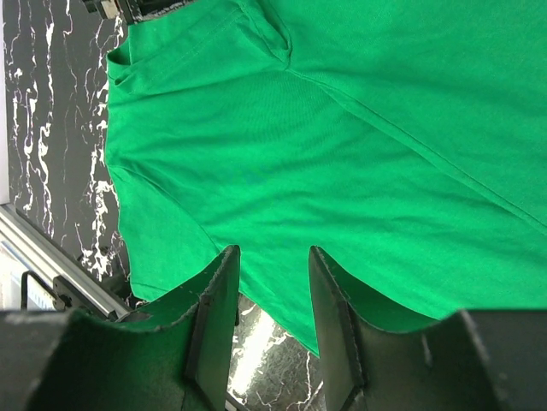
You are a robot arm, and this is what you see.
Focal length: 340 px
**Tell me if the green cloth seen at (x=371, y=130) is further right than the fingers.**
yep

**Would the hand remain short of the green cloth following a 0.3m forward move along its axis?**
nope

